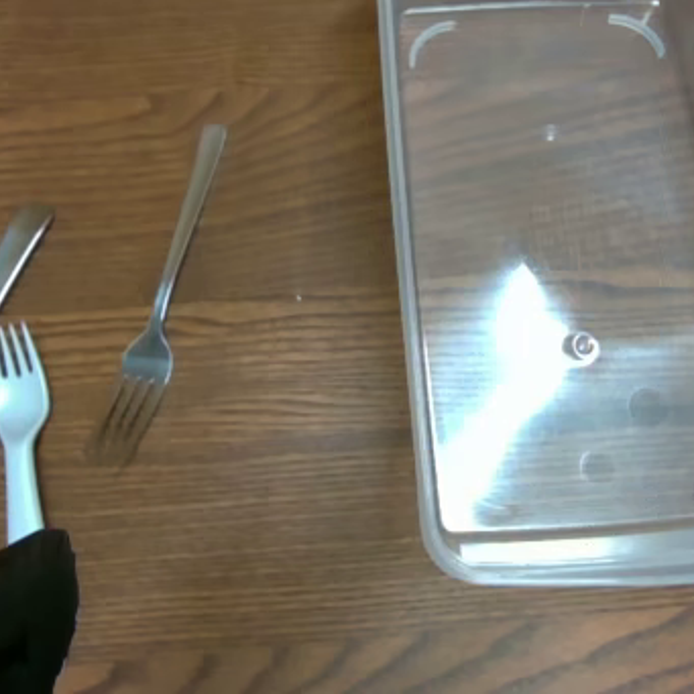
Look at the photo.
Operator: How far to the side of the end effector does the silver handle located at (29, 222) lie? (Unit: cm)
Robot: left 18.9
Operator: How far to the side of the end effector does the thin metal utensil located at (147, 357) lie? (Unit: cm)
Robot: left 12.2
